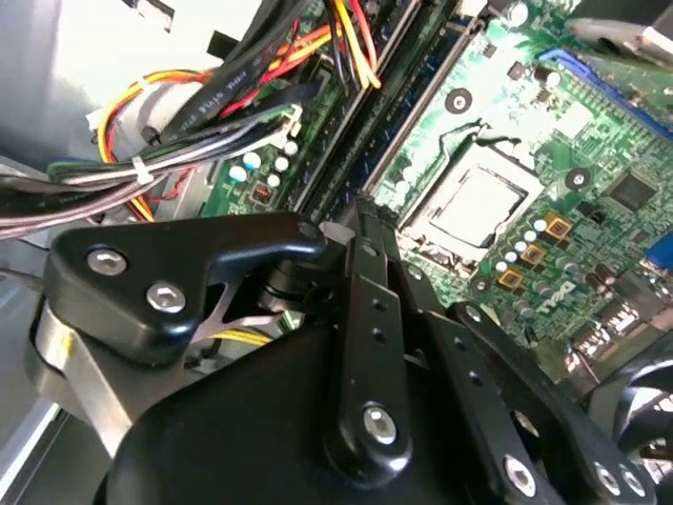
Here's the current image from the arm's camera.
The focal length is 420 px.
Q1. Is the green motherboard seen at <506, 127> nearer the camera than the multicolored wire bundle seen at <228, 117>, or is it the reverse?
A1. multicolored wire bundle

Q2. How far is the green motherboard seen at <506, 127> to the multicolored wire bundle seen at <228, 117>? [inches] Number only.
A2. 5.0

